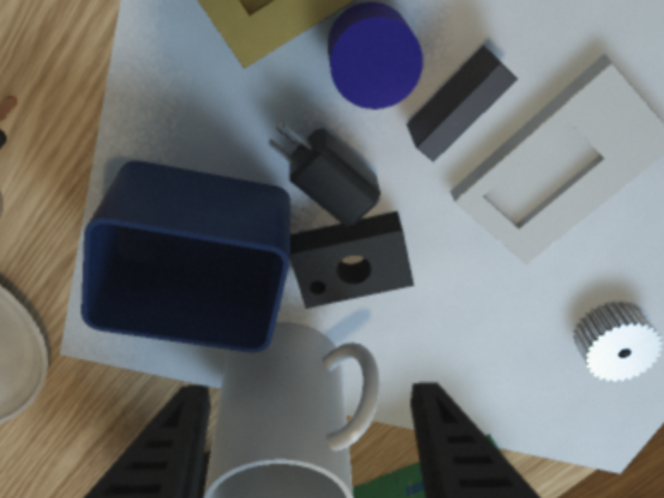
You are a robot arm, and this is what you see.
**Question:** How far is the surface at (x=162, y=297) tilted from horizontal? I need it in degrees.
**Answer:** 90

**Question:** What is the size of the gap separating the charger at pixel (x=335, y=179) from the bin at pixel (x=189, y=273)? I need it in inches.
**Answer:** 0.6

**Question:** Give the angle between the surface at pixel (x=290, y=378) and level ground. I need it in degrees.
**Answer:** 90

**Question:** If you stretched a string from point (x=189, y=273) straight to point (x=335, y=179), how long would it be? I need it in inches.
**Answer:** 4.7

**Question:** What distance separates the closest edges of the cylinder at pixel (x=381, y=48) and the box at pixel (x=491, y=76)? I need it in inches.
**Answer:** 0.9

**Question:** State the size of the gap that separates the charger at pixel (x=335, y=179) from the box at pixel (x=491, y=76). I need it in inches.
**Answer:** 1.2

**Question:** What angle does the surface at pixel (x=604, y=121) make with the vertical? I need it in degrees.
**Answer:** 90

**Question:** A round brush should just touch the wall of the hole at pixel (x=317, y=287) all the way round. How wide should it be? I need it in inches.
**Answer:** 0.4

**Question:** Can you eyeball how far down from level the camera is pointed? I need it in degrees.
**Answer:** 57

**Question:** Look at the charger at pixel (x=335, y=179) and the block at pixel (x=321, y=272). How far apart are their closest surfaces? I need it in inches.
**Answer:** 0.5

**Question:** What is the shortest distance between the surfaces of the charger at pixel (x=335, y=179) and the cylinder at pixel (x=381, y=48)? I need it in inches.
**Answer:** 1.1

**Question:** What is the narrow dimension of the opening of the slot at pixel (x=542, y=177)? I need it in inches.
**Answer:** 1.3

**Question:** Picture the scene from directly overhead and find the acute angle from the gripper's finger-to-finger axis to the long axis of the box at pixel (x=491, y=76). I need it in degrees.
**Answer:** 50

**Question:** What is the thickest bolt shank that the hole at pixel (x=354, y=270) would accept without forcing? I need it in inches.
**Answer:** 0.8

